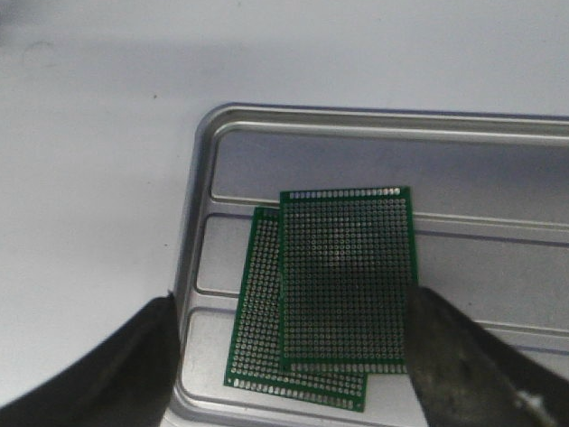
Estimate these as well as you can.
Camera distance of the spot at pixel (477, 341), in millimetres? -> Close to 86 mm.
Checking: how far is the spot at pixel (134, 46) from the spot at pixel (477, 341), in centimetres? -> Roughly 23.5 cm.
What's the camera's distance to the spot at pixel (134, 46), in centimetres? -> I'd estimate 24.9 cm.
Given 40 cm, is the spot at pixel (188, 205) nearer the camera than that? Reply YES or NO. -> YES
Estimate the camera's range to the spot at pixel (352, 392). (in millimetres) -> It's 189 mm away.
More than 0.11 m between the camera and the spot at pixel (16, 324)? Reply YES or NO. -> YES
